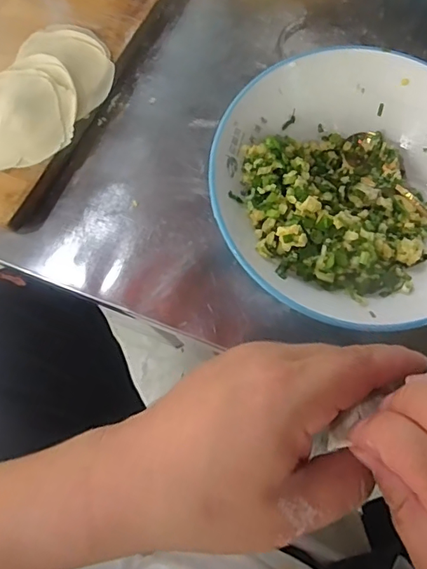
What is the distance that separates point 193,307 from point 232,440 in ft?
0.517

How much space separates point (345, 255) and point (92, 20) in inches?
11.83

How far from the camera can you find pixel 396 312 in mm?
277

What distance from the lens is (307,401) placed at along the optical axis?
0.202m

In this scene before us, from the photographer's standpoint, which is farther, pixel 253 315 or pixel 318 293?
pixel 253 315

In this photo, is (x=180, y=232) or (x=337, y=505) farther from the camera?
(x=180, y=232)

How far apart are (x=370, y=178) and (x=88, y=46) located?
10.06 inches

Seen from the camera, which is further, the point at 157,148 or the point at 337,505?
the point at 157,148

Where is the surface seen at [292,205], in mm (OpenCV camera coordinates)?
(52, -52, 302)

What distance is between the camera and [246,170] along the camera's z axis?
0.314 m

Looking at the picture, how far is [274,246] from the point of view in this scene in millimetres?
300

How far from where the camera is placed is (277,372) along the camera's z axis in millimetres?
212

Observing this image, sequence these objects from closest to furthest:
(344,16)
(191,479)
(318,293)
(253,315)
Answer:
(191,479), (318,293), (253,315), (344,16)

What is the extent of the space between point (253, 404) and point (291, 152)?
0.188 metres

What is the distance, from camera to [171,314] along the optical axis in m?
0.353

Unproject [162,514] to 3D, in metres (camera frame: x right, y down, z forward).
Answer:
(-0.019, 0.089, 0.210)

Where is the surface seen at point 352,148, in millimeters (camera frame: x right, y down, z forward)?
(106, -104, 342)

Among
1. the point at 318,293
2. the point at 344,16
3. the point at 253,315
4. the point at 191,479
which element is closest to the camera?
the point at 191,479

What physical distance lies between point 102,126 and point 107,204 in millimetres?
72

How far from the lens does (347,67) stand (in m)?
0.320

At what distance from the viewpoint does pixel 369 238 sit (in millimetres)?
298

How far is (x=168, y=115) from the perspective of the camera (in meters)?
0.388

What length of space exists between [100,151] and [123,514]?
0.886 ft
